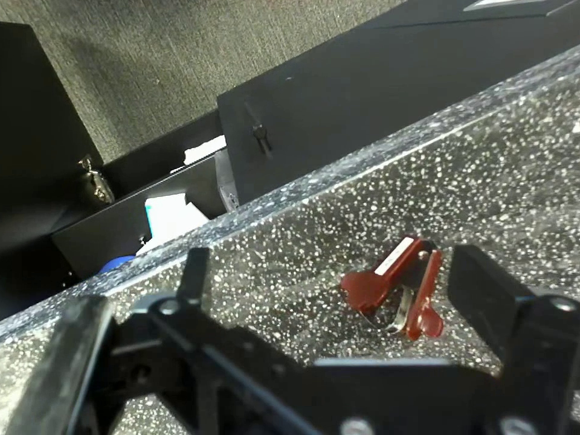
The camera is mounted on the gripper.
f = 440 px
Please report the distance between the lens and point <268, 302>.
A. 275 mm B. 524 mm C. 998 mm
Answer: A. 275 mm
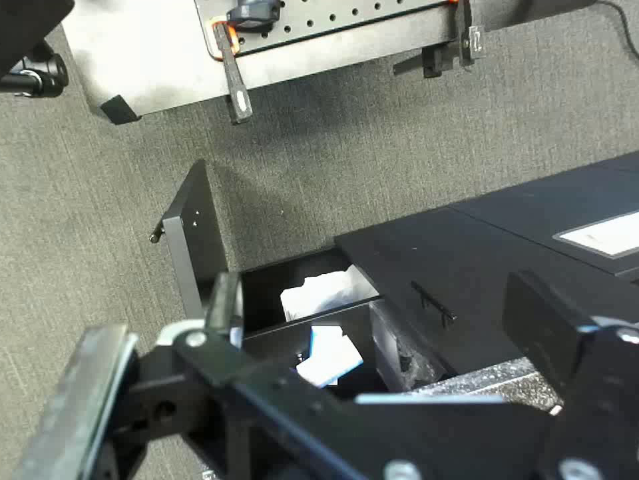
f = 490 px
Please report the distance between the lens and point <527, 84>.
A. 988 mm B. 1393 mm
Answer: B. 1393 mm
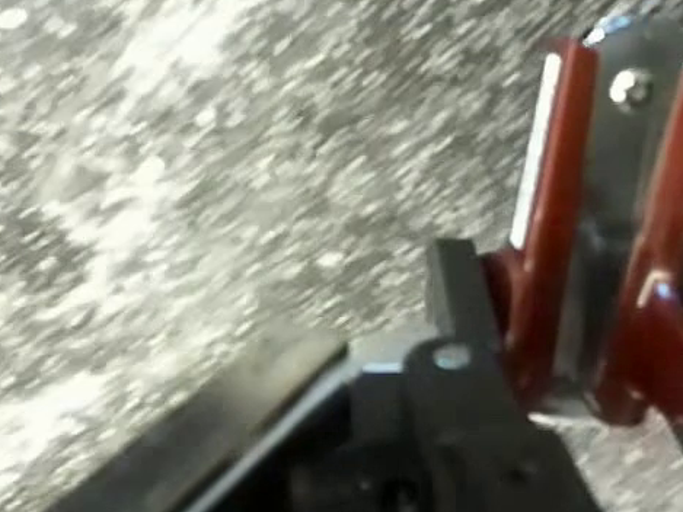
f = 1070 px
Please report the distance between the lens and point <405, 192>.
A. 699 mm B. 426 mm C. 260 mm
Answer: C. 260 mm
